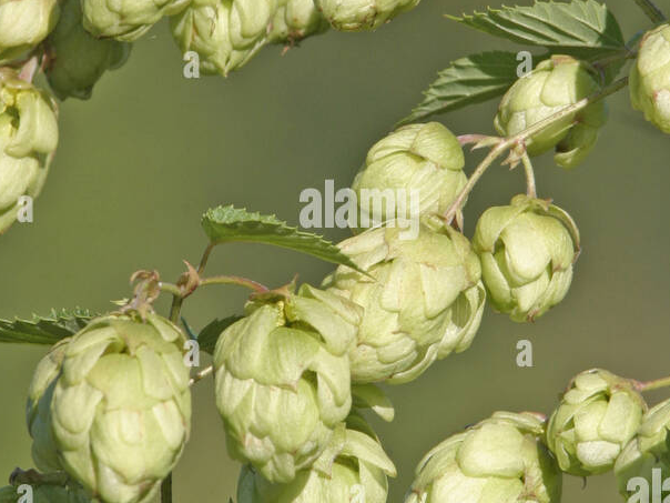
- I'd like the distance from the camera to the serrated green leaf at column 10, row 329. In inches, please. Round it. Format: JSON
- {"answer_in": 16}
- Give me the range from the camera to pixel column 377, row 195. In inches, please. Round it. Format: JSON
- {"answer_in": 17}
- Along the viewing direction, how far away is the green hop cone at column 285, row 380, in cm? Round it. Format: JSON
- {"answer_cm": 39}
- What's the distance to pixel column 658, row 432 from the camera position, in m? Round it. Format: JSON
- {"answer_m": 0.42}
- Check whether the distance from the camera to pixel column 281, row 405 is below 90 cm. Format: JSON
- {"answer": true}
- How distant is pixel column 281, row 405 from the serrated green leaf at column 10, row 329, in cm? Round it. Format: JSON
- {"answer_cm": 6}
